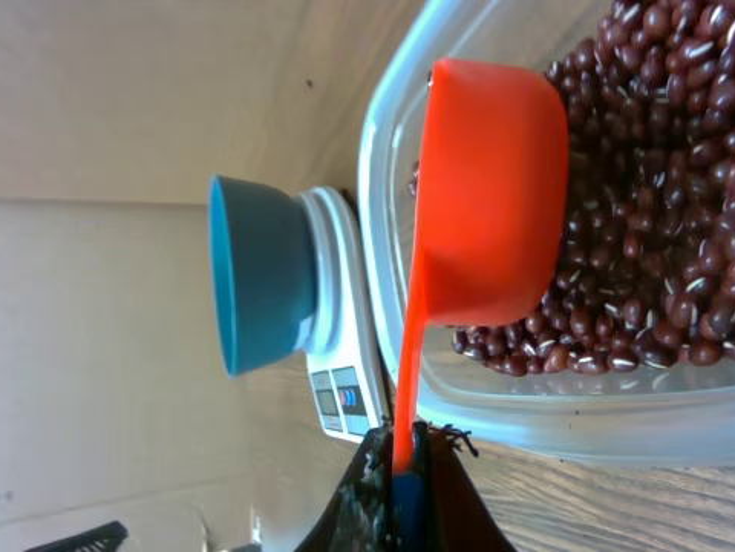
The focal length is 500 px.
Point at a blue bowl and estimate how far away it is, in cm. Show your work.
Position in the image: (262, 253)
Endpoints: (256, 184), (271, 363)
Size in pixels = √((271 − 256)² + (363 − 184)²) = 180 px
Actual size ≈ 13.8 cm
Depth = focal length × actual size / size in pixels = 500 × 13.8 / 180 = 38.3 cm
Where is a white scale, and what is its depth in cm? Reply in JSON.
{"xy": [340, 344], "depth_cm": 39.5}
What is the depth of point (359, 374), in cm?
37.0
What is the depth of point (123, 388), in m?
1.018
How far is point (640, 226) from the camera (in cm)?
12.1
